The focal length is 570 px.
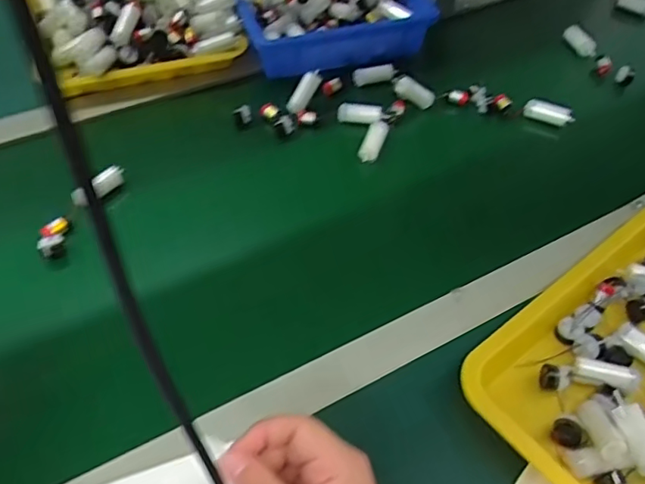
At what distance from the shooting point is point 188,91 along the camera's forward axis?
729 millimetres

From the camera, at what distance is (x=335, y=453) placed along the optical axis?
34.4 centimetres

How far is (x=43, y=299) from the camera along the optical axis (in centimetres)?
53.8

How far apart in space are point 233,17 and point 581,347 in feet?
1.85

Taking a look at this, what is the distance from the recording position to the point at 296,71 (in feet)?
2.41

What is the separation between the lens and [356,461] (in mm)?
346

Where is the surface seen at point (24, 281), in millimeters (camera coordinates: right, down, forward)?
(-285, 38, 544)

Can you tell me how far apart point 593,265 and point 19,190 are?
58.1 cm

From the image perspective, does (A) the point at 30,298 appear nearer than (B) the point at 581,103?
Yes

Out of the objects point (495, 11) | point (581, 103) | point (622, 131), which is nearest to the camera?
point (622, 131)

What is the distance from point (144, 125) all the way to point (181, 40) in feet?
0.42

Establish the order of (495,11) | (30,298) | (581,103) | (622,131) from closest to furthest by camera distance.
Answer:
(30,298), (622,131), (581,103), (495,11)

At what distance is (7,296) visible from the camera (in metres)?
0.54

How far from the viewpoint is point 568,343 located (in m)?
0.49

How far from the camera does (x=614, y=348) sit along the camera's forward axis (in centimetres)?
48.2

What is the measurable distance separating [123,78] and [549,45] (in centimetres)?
61.6

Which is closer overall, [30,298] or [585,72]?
[30,298]

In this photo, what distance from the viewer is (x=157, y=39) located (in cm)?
71.7

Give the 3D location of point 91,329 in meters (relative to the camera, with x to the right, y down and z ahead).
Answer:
(-0.221, 0.084, 0.544)

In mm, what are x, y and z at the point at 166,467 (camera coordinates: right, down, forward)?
(-113, 164, 412)

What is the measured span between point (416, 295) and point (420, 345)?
0.06m

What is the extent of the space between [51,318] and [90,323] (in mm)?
34

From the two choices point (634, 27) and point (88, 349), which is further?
point (634, 27)
